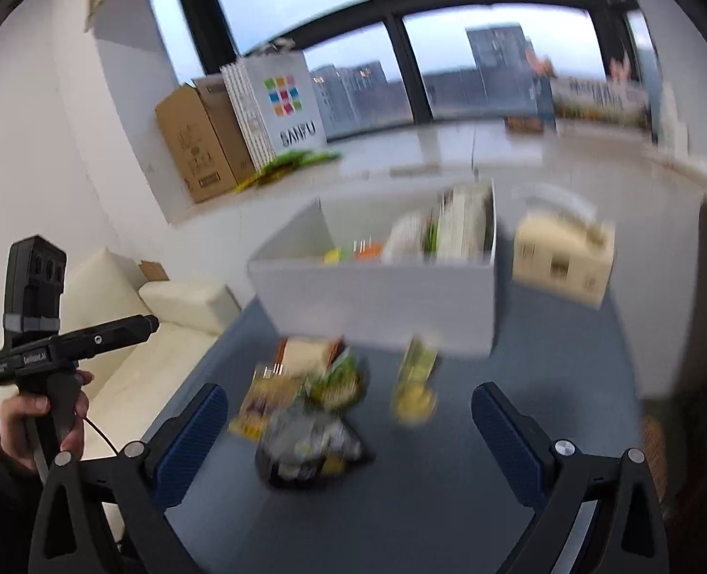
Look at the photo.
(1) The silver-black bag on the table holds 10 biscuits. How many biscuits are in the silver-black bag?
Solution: 10 biscuits
(2) dist the green packet @ (x=336, y=384) to the blue-grey table @ (x=448, y=506) in metres?
Solution: 0.155 m
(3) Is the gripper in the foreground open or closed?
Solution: The gripper is open.
(4) Can you tell me which is farther away, the yellow bag @ (x=266, y=401) or the silver-black bag @ (x=304, y=448)?
Solution: the yellow bag
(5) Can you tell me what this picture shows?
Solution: A two-fingered gripper reaches over a blue-grey table holding small snack-like packets and a white box, with a windowsill behind and a person at the left holding a similar device.
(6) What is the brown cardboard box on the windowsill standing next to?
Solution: It is next to a white printed box or bag with a colourful logo of small squares.
